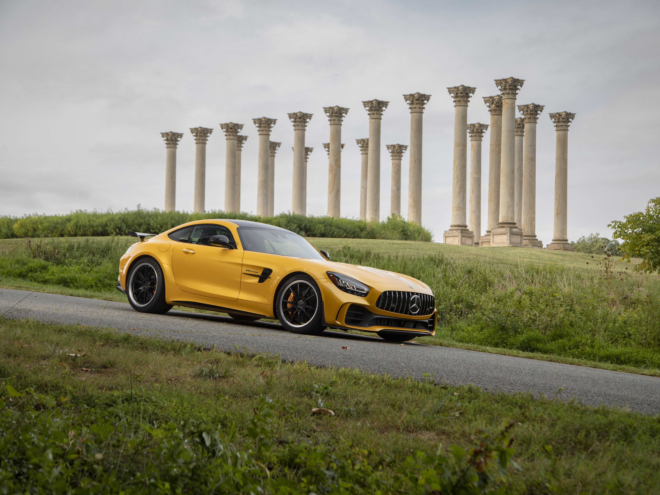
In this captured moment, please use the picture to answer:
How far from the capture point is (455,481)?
7.82ft

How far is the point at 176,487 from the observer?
255 centimetres

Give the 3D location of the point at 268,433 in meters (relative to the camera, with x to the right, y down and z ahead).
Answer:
(-0.29, 0.87, 2.79)

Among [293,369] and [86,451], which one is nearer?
[86,451]

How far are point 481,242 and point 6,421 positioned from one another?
1603 inches

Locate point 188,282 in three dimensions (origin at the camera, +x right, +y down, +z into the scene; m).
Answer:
(-2.25, 0.56, 9.43)

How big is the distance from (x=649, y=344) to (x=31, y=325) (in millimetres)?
9122

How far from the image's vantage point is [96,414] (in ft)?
11.5

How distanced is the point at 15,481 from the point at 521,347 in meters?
9.11

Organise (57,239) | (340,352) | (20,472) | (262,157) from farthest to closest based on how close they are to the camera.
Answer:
(262,157)
(57,239)
(340,352)
(20,472)

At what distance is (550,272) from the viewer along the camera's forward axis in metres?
16.0

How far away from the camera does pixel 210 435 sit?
2.94 m

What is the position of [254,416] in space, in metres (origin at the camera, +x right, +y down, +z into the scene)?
(-0.41, 0.92, 3.24)

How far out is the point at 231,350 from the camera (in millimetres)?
5985

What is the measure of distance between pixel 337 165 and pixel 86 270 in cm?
2634

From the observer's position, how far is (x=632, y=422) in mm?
3756

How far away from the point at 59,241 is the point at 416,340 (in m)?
17.2

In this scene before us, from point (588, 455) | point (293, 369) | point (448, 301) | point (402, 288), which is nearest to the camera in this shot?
point (588, 455)

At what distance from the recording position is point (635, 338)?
1004cm

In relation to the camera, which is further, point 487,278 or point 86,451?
point 487,278

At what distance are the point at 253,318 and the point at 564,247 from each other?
35.5 meters

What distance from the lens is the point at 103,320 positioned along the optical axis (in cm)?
792

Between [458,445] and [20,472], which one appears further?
[458,445]
